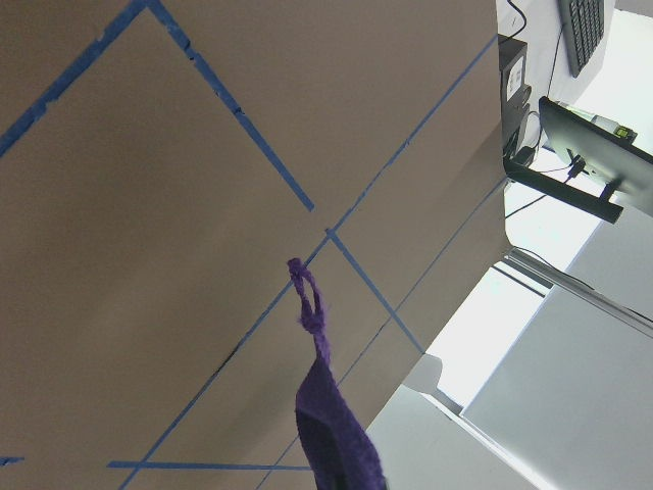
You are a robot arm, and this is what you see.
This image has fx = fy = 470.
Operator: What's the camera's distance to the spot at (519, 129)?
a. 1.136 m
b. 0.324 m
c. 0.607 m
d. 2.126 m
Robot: a.
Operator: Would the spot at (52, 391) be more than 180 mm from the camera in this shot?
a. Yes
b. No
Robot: a.
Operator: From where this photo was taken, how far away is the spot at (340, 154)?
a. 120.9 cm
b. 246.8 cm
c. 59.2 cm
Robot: c.
